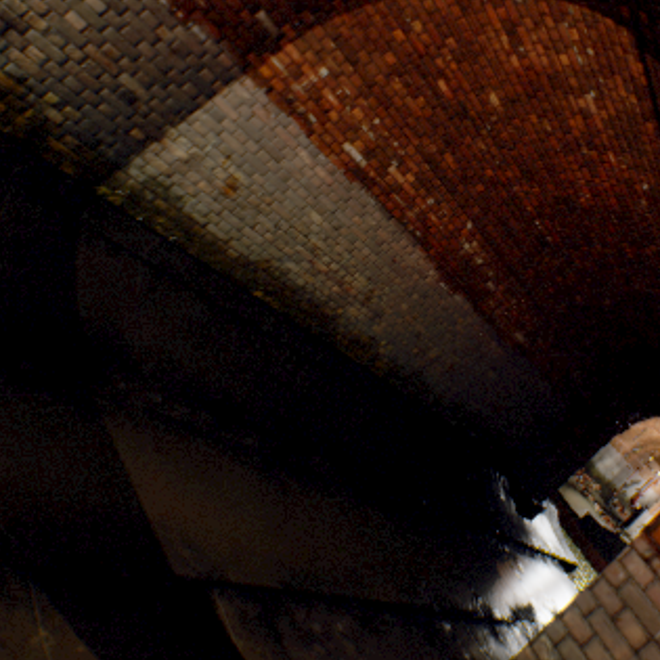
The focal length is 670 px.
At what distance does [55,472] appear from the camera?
14.5 ft

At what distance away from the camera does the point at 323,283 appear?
7746mm

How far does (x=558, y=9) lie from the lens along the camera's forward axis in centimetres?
499

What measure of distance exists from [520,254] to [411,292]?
163 cm

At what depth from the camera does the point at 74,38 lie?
4980 millimetres

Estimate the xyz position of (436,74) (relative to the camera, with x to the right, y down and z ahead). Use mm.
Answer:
(1023, -2444, 6039)

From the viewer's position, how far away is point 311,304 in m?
7.90

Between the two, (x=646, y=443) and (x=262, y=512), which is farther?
(x=646, y=443)

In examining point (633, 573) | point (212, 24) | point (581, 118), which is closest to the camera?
point (633, 573)

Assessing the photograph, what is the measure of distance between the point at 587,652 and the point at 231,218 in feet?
15.9

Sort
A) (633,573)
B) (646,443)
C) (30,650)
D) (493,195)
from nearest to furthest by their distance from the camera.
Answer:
(633,573) → (30,650) → (493,195) → (646,443)

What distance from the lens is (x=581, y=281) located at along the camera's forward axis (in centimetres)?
948

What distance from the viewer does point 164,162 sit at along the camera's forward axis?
594cm

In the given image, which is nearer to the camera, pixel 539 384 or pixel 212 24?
pixel 212 24

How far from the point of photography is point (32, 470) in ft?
14.0

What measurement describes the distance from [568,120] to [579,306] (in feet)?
14.7

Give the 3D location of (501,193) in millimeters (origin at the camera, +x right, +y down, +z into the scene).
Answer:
(2066, -1639, 7624)

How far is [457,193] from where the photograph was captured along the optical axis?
295 inches

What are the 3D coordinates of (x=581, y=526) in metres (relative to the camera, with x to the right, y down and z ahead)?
(9.29, 7.07, 24.31)

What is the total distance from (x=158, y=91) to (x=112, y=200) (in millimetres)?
1058

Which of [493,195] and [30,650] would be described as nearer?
[30,650]

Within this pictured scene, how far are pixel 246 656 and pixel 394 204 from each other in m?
4.59

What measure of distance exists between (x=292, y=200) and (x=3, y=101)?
2.54 m
